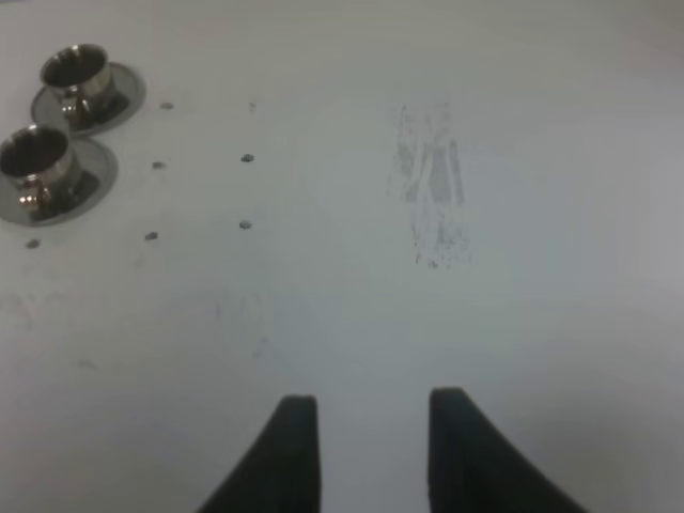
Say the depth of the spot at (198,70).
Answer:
24.1 inches
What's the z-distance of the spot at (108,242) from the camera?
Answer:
19.4 inches
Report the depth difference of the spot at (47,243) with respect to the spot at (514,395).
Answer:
4.4 inches
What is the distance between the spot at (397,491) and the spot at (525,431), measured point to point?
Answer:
3.2 inches
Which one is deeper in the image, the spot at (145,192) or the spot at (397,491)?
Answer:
The spot at (145,192)
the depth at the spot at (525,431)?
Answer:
14.7 inches
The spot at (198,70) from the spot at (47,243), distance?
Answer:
8.8 inches
